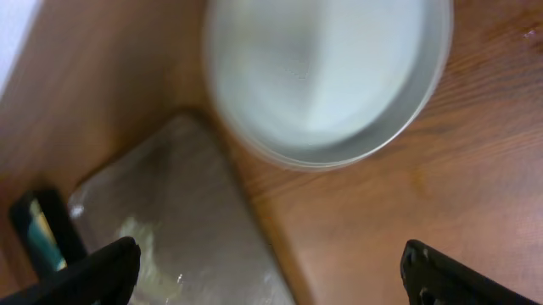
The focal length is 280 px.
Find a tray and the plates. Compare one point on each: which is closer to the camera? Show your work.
Tray: at (170, 224), depth: about 38.9 cm
Plates: at (327, 77), depth: about 23.0 cm
Depths: 23.0 < 38.9
Closer: plates
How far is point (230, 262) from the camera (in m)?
0.35
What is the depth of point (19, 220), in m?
0.63
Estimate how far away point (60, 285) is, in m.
0.06
